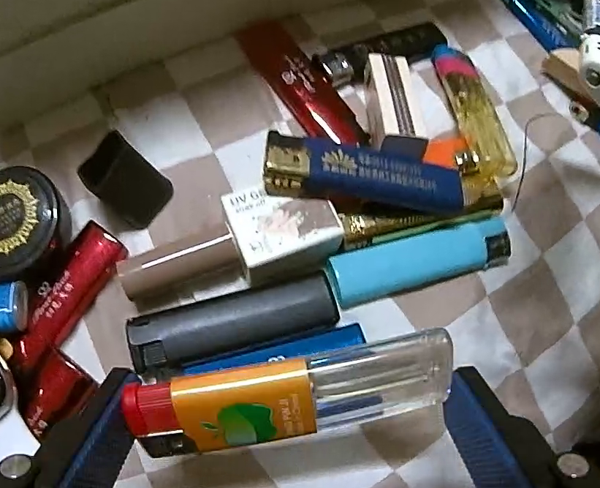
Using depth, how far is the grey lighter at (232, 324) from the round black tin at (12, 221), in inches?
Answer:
3 inches
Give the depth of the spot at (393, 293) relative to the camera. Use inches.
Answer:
7 inches
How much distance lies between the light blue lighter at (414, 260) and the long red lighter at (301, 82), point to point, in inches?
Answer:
3 inches
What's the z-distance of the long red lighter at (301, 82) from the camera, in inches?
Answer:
7 inches
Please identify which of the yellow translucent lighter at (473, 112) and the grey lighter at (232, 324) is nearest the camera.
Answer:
the grey lighter
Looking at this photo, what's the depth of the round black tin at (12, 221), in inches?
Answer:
5 inches
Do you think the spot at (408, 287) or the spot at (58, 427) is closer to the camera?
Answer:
the spot at (58, 427)
